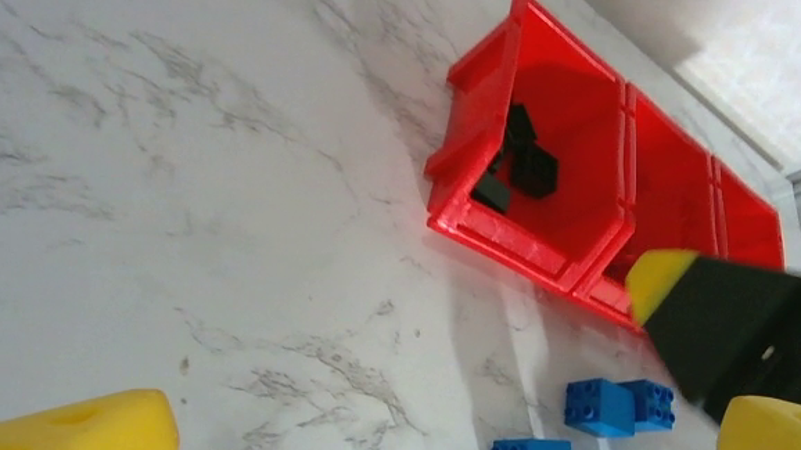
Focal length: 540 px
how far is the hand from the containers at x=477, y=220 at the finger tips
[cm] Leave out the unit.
25.3

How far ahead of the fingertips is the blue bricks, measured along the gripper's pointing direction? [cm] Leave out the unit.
20.3

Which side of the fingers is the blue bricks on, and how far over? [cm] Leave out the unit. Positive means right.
+10.3

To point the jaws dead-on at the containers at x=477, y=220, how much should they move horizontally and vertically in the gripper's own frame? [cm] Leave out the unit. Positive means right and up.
(+1.7, -7.9)

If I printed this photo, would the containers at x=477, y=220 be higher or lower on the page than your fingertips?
higher

